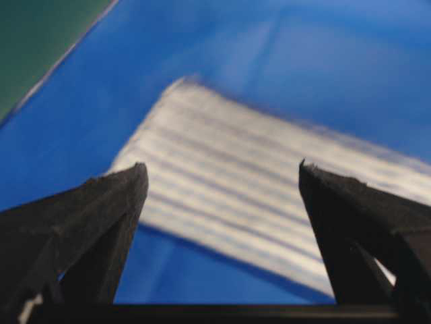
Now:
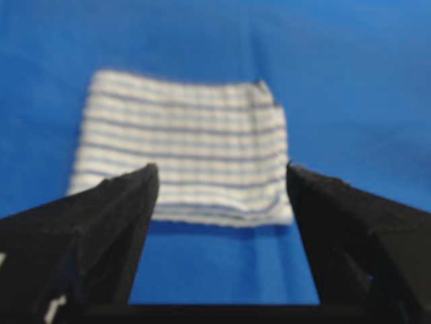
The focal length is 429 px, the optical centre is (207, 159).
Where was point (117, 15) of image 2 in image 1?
[393, 78]
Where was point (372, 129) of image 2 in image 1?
out of view
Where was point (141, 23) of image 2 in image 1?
[419, 94]
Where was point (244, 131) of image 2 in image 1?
out of view
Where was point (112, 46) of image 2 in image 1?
[383, 112]
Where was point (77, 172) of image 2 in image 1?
hidden
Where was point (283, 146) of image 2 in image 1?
out of view
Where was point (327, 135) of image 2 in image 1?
out of view
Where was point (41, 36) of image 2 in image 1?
[306, 80]
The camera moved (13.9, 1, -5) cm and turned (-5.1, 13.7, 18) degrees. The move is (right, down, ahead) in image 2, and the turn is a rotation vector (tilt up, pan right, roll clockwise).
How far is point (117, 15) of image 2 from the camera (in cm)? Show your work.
In image 1: (393, 78)
Lens distortion: small
Without the rotation = (393, 78) rotated by (5.1, -13.7, -18) degrees = (247, 8)
Disparity in x = 247 - 117 = 130 px
Pixels from centre = 247 - 207 = 40 px
Depth = (focal length × move right - pixels from centre × move ahead) / disparity = (429 × 13.9 - 40 × (-5)) / 130 = (5963.1 - (-200)) / 130 = 6163.1 / 130 = 47.4 cm
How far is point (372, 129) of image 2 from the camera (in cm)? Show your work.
In image 1: out of view, so can't triangulate
Estimated depth ≈ 42.5 cm
